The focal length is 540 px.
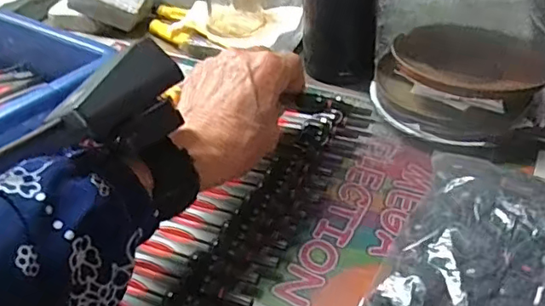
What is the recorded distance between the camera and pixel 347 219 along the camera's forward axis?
0.36 m

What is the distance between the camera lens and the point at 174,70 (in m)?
0.27

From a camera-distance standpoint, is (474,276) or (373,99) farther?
(373,99)

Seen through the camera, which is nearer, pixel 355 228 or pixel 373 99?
pixel 355 228

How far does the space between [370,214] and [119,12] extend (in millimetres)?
357

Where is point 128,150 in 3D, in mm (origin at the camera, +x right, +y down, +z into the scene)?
(-68, -1, 252)

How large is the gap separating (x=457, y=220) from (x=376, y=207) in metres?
0.07

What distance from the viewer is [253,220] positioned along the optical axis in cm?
34.1

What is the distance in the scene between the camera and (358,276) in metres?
0.32

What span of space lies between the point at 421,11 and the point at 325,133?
165mm

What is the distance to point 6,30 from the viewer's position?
1.537 feet

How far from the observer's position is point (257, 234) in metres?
0.33

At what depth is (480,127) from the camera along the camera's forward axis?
15.94 inches

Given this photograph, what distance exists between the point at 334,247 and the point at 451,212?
0.239ft

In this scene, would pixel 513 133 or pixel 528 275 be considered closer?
pixel 528 275

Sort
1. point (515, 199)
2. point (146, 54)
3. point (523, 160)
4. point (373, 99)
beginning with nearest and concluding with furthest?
point (146, 54)
point (515, 199)
point (523, 160)
point (373, 99)

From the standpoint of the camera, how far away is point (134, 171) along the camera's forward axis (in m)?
0.26

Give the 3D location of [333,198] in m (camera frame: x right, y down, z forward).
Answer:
(0.041, 0.031, 0.372)

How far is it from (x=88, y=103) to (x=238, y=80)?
0.352 feet

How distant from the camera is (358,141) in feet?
1.37

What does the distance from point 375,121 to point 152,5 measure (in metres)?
0.31

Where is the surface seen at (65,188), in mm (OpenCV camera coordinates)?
(-89, 15, 227)

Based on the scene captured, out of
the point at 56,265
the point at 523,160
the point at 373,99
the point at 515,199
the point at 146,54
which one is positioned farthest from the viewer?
the point at 373,99
